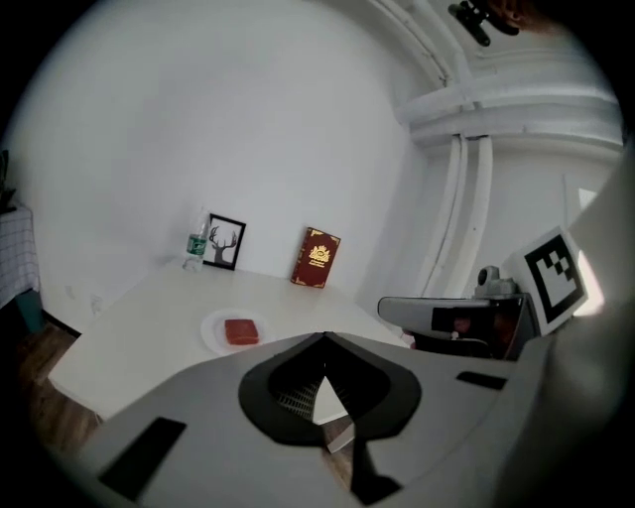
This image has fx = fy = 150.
<question>Depth difference? the spot at pixel (280, 127) vs. the meat located at (242, 329). Report lengths in millimetres. Digits only.</question>
<answer>260</answer>
<question>Need to know if the spot at pixel (253, 210) is further from the camera than the spot at pixel (233, 317).</question>
<answer>Yes</answer>
<question>depth from camera for the spot at pixel (394, 237)
Report lengths in millimetres. Digits only.</question>
<answer>975</answer>
<question>Tell me the distance from the viewpoint to the spot at pixel (186, 245). Report lengths in millimetres. Digits only.</question>
<answer>488</answer>
<question>Tell me the distance from the viewpoint to the spot at pixel (216, 201). Report lengths in millimetres. Digits only.</question>
<answer>508</answer>
<question>What's the z-distance of the spot at pixel (420, 331) from the camera (millimetres)? Digits only.</question>
<answer>103</answer>
<question>dist the spot at pixel (253, 210) to the meat located at (242, 329) (millimetres)? Digits only.</question>
<answer>478</answer>
<question>How far is the spot at pixel (233, 317) located from the spot at pixel (394, 237) (millimetres)? Digits only.</question>
<answer>1021</answer>
